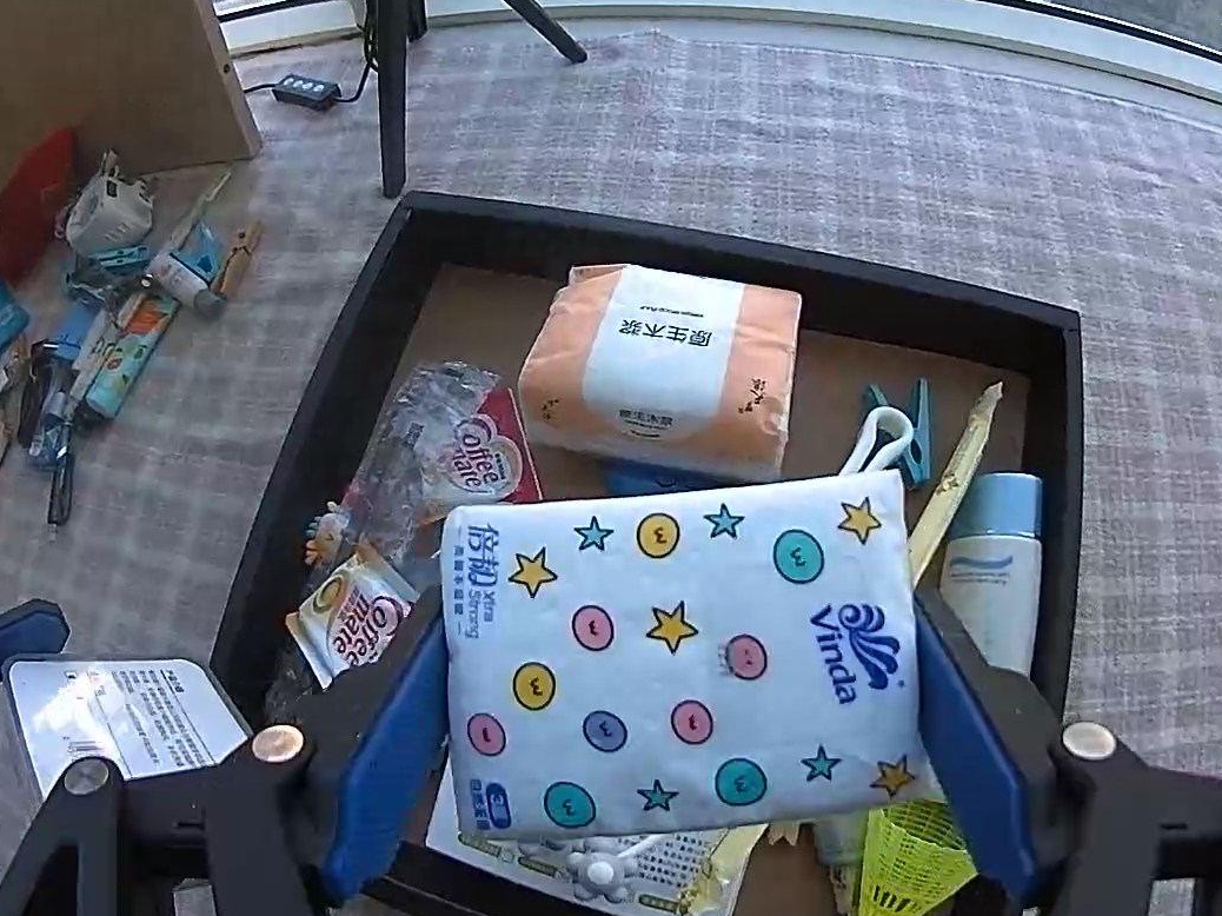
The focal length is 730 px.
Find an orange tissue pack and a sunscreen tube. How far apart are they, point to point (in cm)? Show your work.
Orange tissue pack: at (661, 367), depth ≈ 28.7 cm
Sunscreen tube: at (1000, 562), depth ≈ 27.3 cm
Difference across the image ≈ 16.0 cm
Depth difference = 28.7 − 27.3 = 1.4 cm
Total distance = √(difference across the image² + depth difference²) = √(16.0² + 1.4²) = 16.1 cm
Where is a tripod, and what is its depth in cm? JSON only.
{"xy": [391, 12], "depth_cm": 34.0}
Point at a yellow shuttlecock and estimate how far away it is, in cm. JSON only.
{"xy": [897, 874], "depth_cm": 21.9}
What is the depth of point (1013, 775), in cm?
6.8
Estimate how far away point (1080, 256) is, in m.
0.382
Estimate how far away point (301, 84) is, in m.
0.455
